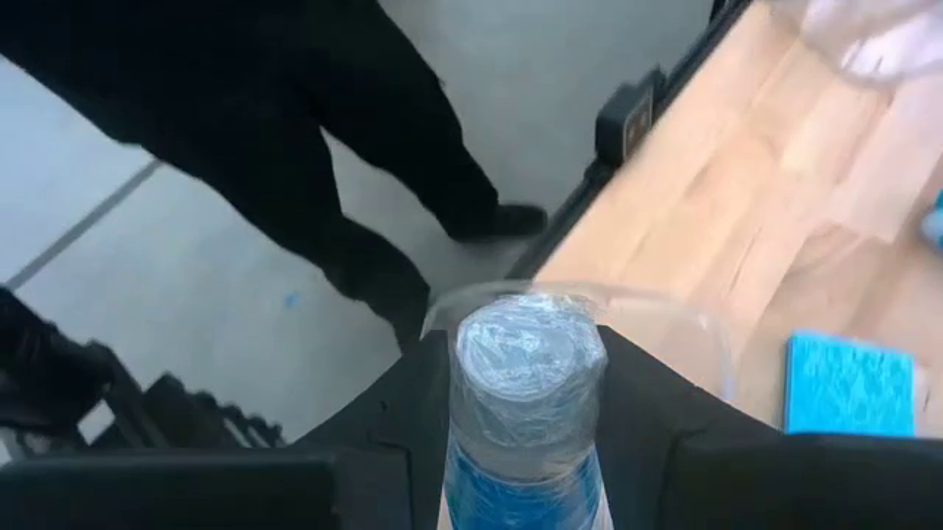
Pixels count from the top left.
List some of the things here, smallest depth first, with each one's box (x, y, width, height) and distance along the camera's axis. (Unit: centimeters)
clear plastic container: [426, 281, 308, 249], 8.5 cm
blue sponge: [784, 331, 130, 106], 28.7 cm
clear plastic container: [769, 0, 174, 82], 42.4 cm

